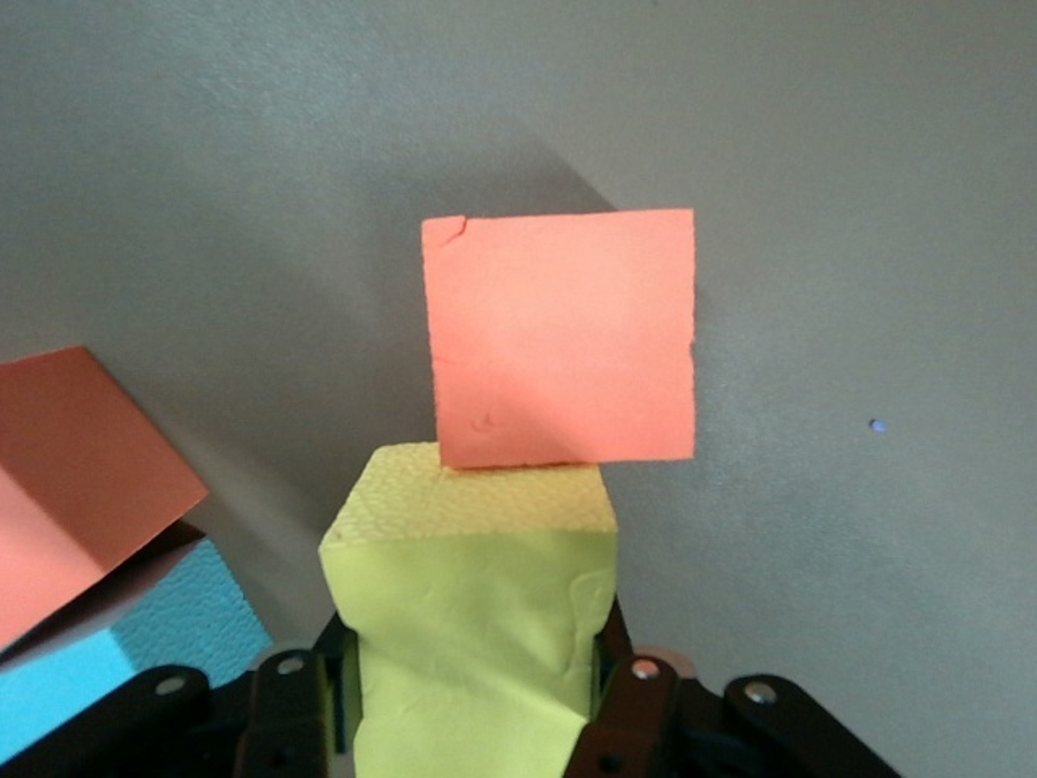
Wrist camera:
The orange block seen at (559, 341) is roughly 6.2 centimeters across.
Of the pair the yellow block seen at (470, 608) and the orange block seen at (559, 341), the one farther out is the orange block.
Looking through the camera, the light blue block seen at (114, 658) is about 16.1 centimeters away.
